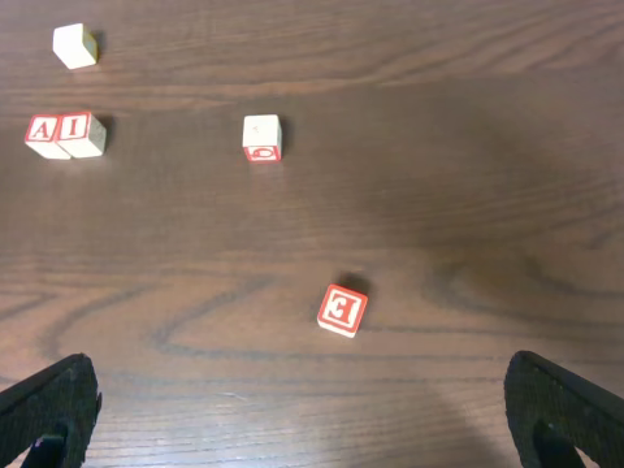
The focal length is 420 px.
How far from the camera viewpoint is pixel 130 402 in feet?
1.079

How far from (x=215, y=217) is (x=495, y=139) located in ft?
0.859

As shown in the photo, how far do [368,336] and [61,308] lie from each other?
26.3 centimetres

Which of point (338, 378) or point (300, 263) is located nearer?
point (338, 378)

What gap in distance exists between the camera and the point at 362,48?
0.426 m

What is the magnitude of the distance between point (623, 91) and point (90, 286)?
51.1cm

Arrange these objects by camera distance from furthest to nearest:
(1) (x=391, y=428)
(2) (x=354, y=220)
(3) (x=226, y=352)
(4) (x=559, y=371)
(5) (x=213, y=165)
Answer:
(5) (x=213, y=165) → (2) (x=354, y=220) → (3) (x=226, y=352) → (1) (x=391, y=428) → (4) (x=559, y=371)

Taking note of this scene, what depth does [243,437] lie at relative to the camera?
317mm

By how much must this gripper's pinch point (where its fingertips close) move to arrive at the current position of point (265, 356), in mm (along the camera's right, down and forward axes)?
(-33, 63, 240)

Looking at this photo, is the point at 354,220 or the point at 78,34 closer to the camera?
the point at 354,220

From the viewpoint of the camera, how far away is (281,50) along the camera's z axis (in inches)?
17.00

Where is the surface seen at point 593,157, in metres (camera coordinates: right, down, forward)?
(0.244, -0.066, 0.373)

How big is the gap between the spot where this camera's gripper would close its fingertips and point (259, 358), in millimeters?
251

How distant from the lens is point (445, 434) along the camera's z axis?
0.310 m

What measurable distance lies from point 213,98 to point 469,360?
13.06 inches

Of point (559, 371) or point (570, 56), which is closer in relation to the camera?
point (559, 371)

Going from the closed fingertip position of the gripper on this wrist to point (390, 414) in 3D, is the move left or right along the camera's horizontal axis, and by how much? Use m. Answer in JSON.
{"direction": "right", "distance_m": 0.062}

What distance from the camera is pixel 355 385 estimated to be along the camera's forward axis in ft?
1.064

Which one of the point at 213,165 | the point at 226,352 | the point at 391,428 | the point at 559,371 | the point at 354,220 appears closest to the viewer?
the point at 559,371

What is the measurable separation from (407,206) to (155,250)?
0.738ft

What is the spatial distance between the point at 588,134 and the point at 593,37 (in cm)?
11.1

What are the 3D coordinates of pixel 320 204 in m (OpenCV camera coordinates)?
(0.007, -0.026, 0.374)

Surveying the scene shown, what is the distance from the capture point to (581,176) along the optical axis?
368 millimetres

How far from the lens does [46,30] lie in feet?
1.512

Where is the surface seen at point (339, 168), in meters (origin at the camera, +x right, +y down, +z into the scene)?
(0.025, -0.060, 0.385)

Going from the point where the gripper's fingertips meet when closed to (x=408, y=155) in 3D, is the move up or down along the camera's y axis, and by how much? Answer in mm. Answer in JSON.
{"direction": "up", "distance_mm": 105}

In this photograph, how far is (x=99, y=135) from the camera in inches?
15.54
